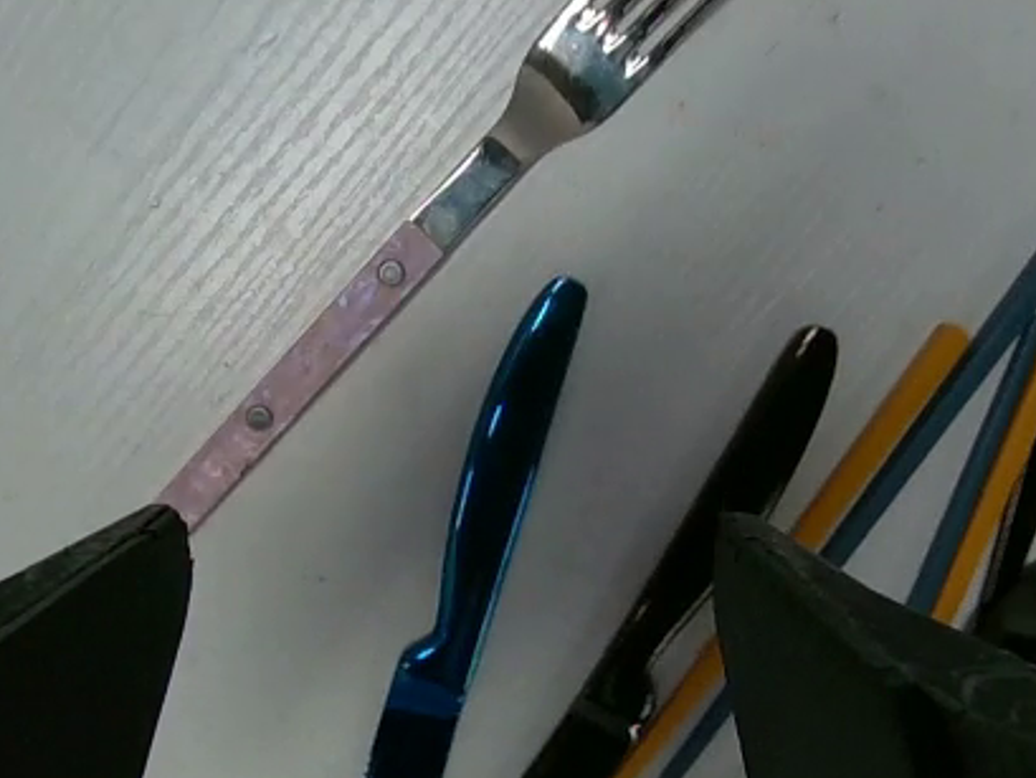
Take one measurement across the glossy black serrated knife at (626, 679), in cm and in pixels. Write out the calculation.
Actual size ≈ 1.7 cm
Endpoints: (599, 662), (654, 697)
Size in the image = √((654 - 599)² + (697 - 662)²) = 65 px
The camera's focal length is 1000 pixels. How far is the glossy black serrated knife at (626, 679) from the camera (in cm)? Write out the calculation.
Depth = focal length × actual size / size in the image = 1000 × 1.7 / 65 = 26.2 cm
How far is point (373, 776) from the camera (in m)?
0.260
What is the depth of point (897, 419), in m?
0.238
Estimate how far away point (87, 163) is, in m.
0.230
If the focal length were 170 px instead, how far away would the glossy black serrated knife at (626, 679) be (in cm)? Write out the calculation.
Depth = focal length × actual size / size in the image = 170 × 1.7 / 65 = 4.4 cm
